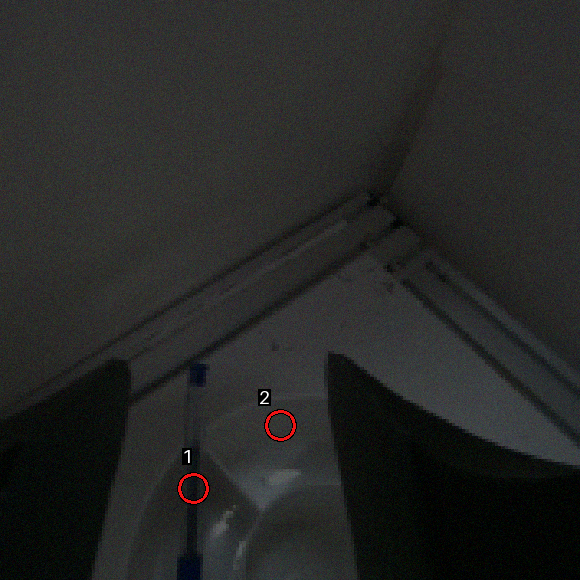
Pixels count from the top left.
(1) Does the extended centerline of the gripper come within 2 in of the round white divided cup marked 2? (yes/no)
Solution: No
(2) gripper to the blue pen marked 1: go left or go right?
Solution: Left
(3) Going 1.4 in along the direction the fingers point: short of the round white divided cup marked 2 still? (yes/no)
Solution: No
